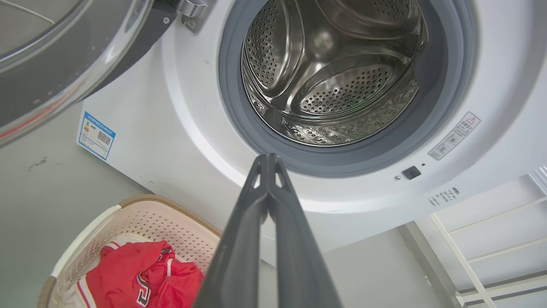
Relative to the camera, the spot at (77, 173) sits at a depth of 17.4 inches.
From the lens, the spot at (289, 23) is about 23.4 inches away.
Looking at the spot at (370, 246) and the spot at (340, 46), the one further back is the spot at (370, 246).
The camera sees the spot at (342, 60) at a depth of 25.0 inches.
